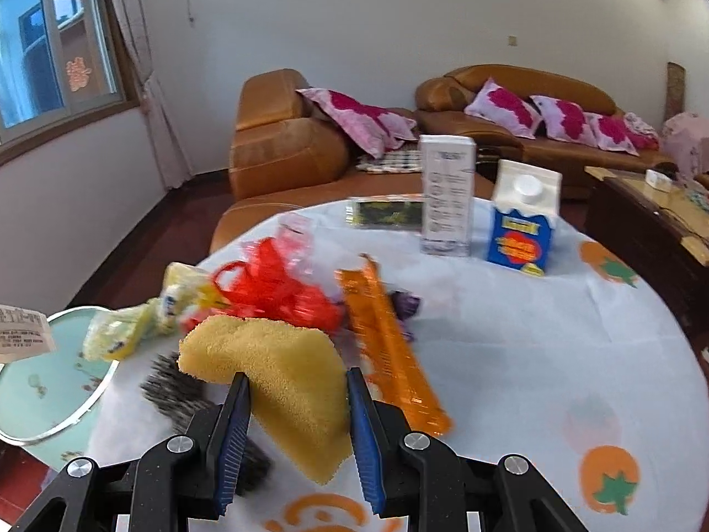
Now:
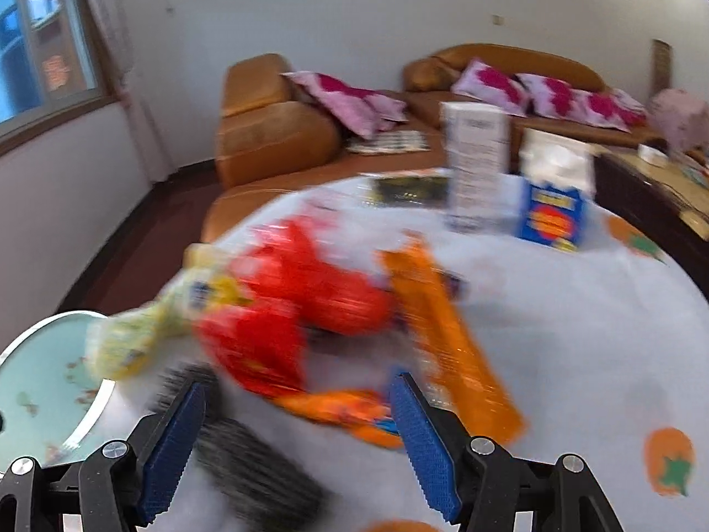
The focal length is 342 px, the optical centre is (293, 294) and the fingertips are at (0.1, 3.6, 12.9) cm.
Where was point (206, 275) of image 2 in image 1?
[174, 289]
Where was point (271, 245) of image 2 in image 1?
[246, 262]
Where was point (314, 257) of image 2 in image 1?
[283, 272]
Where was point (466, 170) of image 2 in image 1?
[436, 197]
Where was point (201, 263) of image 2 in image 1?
[171, 278]
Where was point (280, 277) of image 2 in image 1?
[247, 288]
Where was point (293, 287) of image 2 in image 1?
[260, 296]
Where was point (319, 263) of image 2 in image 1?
[286, 278]
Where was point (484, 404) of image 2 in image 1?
[411, 404]
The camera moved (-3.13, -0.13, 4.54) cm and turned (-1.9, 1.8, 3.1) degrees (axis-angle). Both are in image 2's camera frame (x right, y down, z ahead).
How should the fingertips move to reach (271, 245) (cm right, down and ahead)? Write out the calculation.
Match in image 1: (246, 262)
Lens distortion: small
Corrected for the turn = (246, 262) rotated by (1.9, -1.8, -3.1) degrees = (233, 253)
Shift in x = 233 − 271 = -38 px
Pixels from centre = 233 − 293 = -60 px
Depth = (focal length × move right − pixels from centre × move ahead) ÷ shift = (342 × (-3.13) − (-60) × 4.54) ÷ (-38) = (-1070.46 − (-272.4)) ÷ (-38) = -798.06 ÷ (-38) = 21.0 cm
Right of the camera = (x − centre x) × depth ÷ focal length = (271 − 293) × 21.0 ÷ 342 = -1.4 cm
Down from the camera = (y − centre y) × depth ÷ focal length = (245 − 294) × 21.0 ÷ 342 = -3.0 cm
Offset = (right, down, depth) − fingertips = (-1.4, -3.0, 21.0) − (0.1, 3.6, 12.9) = (-1.5, -6.6, 8.1) cm
Would closing now pinch that exact spot? no
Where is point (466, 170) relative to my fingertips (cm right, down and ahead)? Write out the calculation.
Match in image 1: (436, 197)
Lens distortion: too large to triangulate
Estimated depth ≈ 27.8 cm
Right of the camera ≈ 16.4 cm
Down from the camera ≈ -11.8 cm
Offset = (right, down, depth) − fingertips = (16.4, -11.8, 27.8) − (0.1, 3.6, 12.9) = (16.3, -15.4, 14.9) cm
Would closing now pinch that exact spot? no
